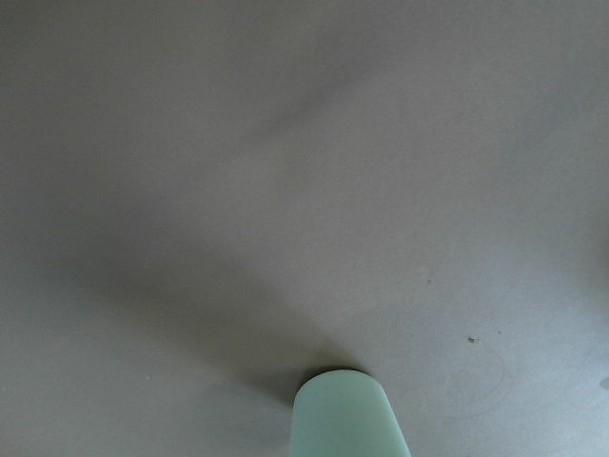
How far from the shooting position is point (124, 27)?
162 millimetres

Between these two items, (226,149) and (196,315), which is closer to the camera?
(226,149)

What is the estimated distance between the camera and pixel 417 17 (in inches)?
6.56

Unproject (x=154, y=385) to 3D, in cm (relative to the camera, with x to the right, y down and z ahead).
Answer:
(-9.1, 9.5, 26.5)

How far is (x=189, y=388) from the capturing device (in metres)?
0.269

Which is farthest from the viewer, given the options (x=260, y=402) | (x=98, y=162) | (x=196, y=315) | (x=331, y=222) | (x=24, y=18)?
(x=260, y=402)

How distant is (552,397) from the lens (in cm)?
29.7

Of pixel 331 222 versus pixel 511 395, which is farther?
pixel 511 395

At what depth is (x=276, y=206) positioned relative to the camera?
205 millimetres

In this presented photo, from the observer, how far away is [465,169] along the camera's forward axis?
0.662 ft

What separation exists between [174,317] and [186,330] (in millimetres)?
11

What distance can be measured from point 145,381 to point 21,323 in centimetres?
7.5

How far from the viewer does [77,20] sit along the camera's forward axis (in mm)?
160

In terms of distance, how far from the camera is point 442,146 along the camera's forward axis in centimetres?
19.5

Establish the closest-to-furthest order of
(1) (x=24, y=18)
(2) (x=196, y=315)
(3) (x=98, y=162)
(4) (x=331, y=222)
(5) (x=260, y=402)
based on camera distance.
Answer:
(1) (x=24, y=18)
(3) (x=98, y=162)
(4) (x=331, y=222)
(2) (x=196, y=315)
(5) (x=260, y=402)

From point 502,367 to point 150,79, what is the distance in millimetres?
258

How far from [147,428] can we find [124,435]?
18mm

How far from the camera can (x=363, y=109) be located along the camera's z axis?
0.604 ft

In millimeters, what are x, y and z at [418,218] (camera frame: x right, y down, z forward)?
(55, -4, 214)

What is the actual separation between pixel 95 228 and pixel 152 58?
0.085 metres

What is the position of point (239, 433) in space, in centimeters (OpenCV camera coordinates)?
(-4.5, 13.9, 29.5)

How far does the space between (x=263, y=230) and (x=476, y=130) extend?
107 millimetres

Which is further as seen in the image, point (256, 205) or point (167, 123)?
point (256, 205)
